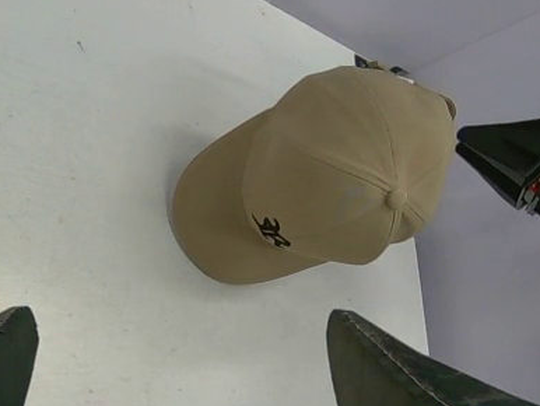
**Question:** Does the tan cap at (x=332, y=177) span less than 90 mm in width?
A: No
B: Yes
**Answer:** A

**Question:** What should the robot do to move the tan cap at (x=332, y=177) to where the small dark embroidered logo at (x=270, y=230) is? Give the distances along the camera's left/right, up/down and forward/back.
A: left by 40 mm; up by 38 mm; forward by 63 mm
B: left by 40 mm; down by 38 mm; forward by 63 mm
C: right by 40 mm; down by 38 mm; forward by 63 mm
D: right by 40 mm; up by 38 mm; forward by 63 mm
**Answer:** B

